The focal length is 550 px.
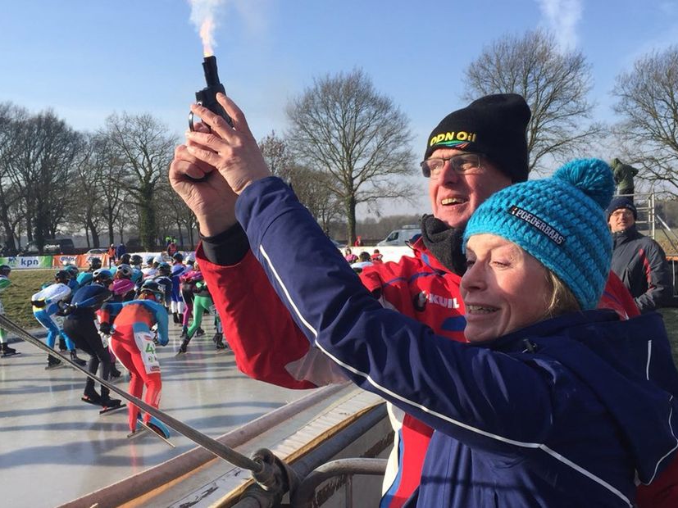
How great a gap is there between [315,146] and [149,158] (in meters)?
11.1

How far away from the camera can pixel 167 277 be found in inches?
499

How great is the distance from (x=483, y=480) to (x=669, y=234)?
17.8 metres

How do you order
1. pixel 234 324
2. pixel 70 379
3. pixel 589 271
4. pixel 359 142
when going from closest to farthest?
pixel 589 271, pixel 234 324, pixel 70 379, pixel 359 142

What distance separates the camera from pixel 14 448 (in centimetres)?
568

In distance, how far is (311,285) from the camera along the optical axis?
80 cm

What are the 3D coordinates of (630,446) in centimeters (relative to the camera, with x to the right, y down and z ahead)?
(44, 29, 87)

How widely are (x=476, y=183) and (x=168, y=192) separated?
3710cm

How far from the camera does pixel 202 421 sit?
21.6ft

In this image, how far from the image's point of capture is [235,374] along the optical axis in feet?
28.9

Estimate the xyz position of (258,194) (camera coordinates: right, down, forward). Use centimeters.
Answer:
(-13, -10, 89)

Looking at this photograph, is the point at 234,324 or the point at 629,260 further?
the point at 629,260

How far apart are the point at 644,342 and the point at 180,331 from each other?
1286cm

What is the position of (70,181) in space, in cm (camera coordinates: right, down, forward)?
(-2071, -561, 4150)

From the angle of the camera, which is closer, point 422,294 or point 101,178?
point 422,294

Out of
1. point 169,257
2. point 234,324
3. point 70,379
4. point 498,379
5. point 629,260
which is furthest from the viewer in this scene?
point 169,257

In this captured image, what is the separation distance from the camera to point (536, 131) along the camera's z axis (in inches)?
1157

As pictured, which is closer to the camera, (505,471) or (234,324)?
(505,471)

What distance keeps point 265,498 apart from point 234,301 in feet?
4.01

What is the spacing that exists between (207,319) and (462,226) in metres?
13.4

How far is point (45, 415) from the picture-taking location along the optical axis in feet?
22.1

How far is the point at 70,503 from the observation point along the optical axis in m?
3.15

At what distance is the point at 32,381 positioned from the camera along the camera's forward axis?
830 cm
